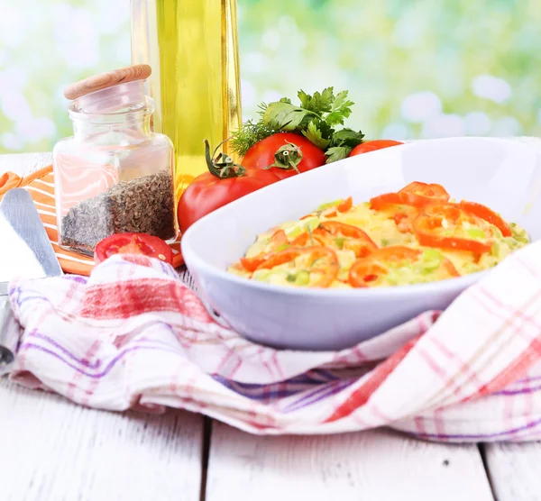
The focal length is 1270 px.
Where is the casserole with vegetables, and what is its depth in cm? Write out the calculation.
Pixel: (382, 241)
Edge pixels: (228, 268), (520, 228)
Size in pixels = sqrt((520 - 228)**2 + (268 - 228)**2) = 295 px
Actual size ~ 16.1 cm
Distance = focal length * actual size / size in pixels = 1270 * 16.1 / 295 = 69.3 cm
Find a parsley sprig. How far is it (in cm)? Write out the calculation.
Pixel: (305, 123)
Edge pixels: (233, 134), (360, 131)
Size in pixels = sqrt((360 - 233)**2 + (134 - 131)**2) = 127 px
Actual size ~ 9.2 cm
Distance = focal length * actual size / size in pixels = 1270 * 9.2 / 127 = 92.0 cm
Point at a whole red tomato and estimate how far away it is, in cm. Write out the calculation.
Pixel: (219, 188)
Edge pixels: (177, 210), (270, 170)
Size in pixels = sqrt((270 - 177)**2 + (210 - 170)**2) = 101 px
Actual size ~ 6.7 cm
Distance = focal length * actual size / size in pixels = 1270 * 6.7 / 101 = 84.2 cm
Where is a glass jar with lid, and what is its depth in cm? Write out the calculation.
Pixel: (113, 164)
Edge pixels: (91, 254), (114, 70)
Size in pixels = sqrt((114 - 91)**2 + (254 - 70)**2) = 185 px
Actual size ~ 12.1 cm
Distance = focal length * actual size / size in pixels = 1270 * 12.1 / 185 = 83.1 cm
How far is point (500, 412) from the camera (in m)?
0.62
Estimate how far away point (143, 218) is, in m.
0.84
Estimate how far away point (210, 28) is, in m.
0.90
